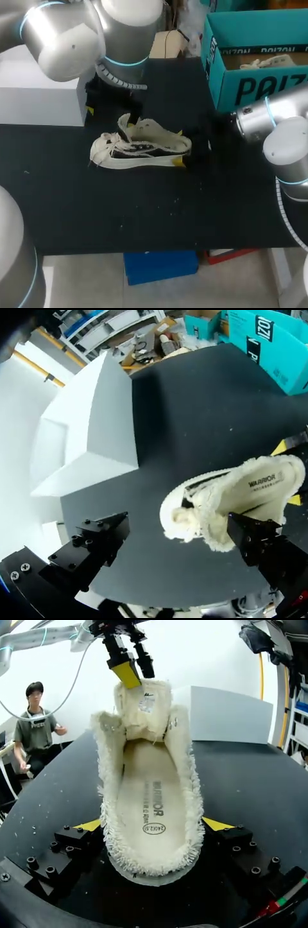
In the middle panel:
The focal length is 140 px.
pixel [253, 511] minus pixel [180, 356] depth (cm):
-15.8
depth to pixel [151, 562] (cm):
24.3
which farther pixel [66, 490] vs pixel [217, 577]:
pixel [66, 490]
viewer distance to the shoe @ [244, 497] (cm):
17.3
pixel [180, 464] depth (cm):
25.7
